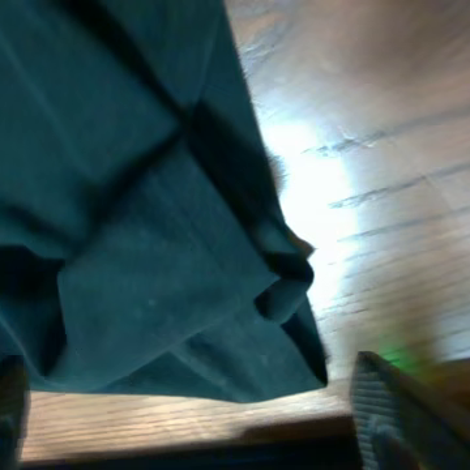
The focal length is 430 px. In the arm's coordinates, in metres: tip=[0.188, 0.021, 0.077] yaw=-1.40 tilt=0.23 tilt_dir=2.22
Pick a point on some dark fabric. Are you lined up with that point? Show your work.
Dark fabric: at (26, 210)
Where the gripper would land: (226, 237)
Gap right in the image ≈ -0.094 m
Gap up in the image ≈ -0.012 m, after correcting for the viewing angle (in raw pixels, the point is above the landing spot)
Image right, in the arm's axes = (cos(yaw), sin(yaw)) = (cos(-1.40), sin(-1.40)) = (0.170, -0.985)
Image up, in the arm's axes = (-sin(yaw), cos(yaw)) = (0.985, 0.170)
Move = gap right × image right + gap up × image up = -0.094 × (0.170, -0.985) + (-0.012) × (0.985, 0.170) = (-0.028, 0.091) m
Target = tip + move = (0.188, 0.021) + (-0.028, 0.091) = (0.160, 0.112) m
Distance to move = √((-0.028)² + 0.091²) = 0.095 m
Lined up (within 0.02 m)? 0.095 ≥ 0.02, so no
